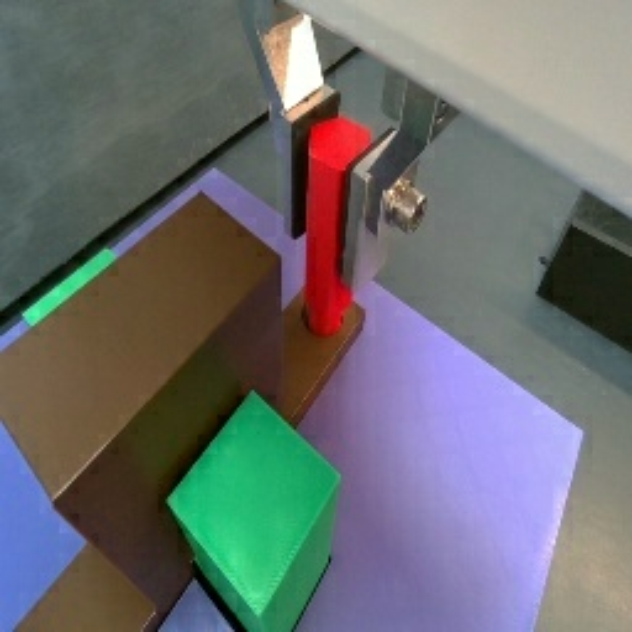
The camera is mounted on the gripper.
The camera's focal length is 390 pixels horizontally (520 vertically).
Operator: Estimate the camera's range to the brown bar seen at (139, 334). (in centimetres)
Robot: 8.3 centimetres
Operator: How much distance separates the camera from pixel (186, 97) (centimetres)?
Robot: 33.4 centimetres
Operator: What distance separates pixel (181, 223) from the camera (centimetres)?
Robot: 10.2 centimetres
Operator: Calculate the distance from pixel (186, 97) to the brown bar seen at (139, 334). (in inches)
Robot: 11.8 inches
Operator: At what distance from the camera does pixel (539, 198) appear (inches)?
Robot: 13.3 inches
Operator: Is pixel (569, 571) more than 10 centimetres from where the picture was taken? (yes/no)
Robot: Yes
